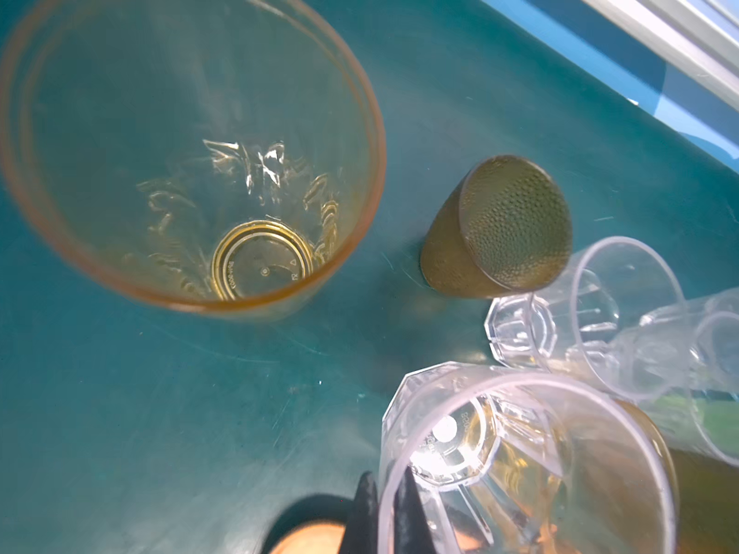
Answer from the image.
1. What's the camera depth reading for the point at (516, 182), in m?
0.188 metres
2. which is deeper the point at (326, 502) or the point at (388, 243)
the point at (388, 243)
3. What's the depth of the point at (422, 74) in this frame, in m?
0.269 metres
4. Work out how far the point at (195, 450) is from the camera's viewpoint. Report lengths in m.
0.176 metres
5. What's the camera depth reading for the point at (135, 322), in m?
0.183 metres
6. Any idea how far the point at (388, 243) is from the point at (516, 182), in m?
0.091 metres
